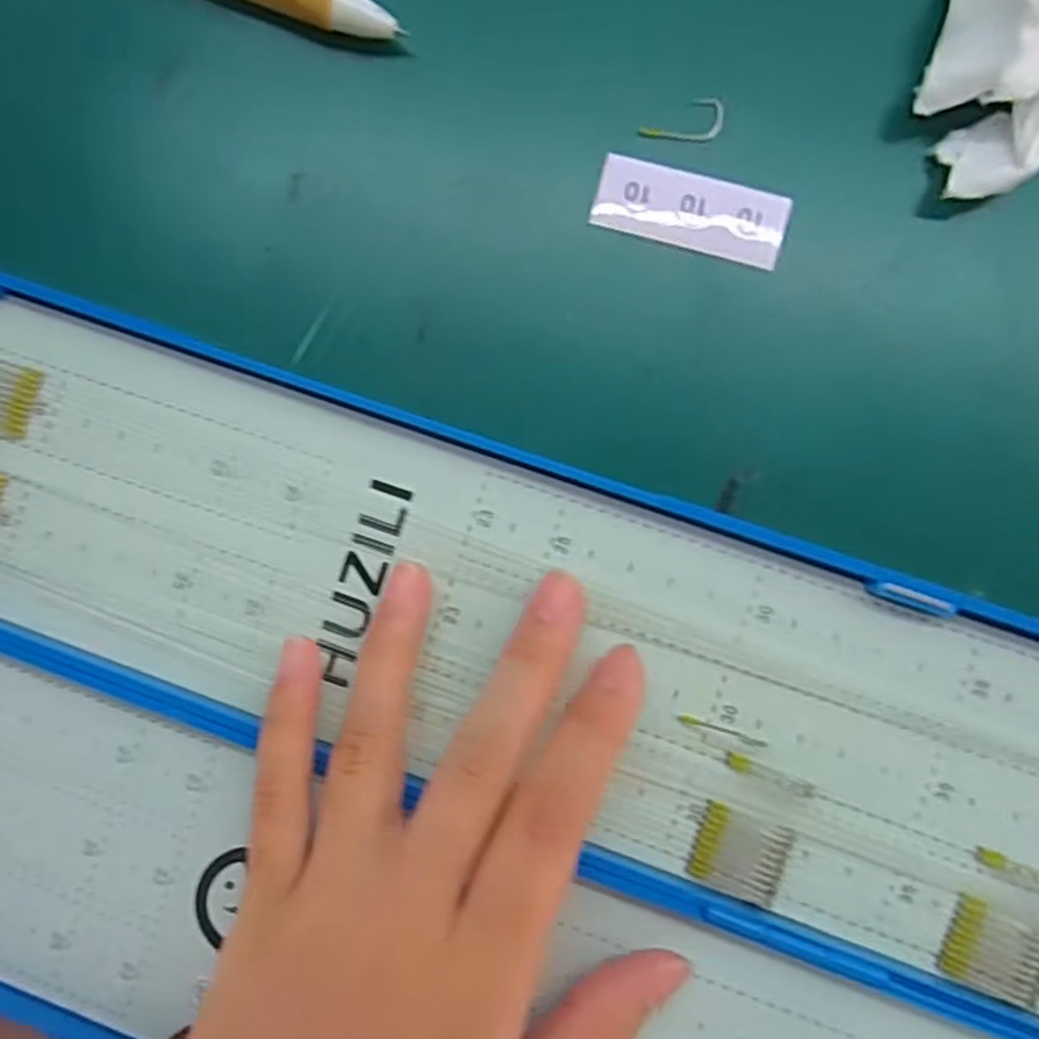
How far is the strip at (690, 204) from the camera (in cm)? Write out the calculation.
Endpoints: (597, 187), (784, 237)
Real size ~ 4.8 cm
Size in pixels = sqrt((784 - 597)**2 + (237 - 187)**2) = 194 px
Focal length ~ 830 px
Depth = focal length * real size / size in pixels = 830 * 4.8 / 194 = 20.5 cm
